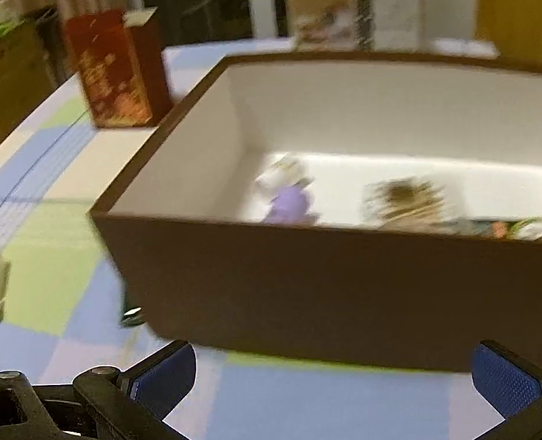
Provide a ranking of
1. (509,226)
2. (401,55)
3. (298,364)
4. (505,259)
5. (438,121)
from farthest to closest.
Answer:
1. (438,121)
2. (401,55)
3. (509,226)
4. (298,364)
5. (505,259)

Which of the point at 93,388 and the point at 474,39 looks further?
the point at 474,39

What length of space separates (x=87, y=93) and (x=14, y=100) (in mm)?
935

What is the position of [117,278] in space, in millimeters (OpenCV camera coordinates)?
(-135, 49, 364)

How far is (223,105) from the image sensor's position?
41.3 cm

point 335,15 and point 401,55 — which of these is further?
point 335,15

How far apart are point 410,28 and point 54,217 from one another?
521 millimetres

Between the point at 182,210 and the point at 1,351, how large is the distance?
206 mm

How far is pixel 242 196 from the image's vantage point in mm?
423

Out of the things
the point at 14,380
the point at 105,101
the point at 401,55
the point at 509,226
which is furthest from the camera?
the point at 105,101

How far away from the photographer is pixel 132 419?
0.238 feet

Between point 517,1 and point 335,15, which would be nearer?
point 335,15

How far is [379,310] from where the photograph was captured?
224 mm

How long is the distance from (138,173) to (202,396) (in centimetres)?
15.1

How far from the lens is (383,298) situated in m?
0.217

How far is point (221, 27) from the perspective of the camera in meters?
1.892

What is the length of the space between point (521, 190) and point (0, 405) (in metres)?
0.426

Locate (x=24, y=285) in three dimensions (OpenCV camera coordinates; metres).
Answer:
(-0.243, 0.059, 0.375)

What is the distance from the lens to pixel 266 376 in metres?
0.273

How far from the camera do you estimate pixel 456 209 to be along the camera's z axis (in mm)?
363

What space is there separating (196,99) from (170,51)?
1.696ft

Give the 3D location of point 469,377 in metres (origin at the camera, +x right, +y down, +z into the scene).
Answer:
(0.124, 0.100, 0.245)

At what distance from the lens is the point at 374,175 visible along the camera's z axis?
41.8cm
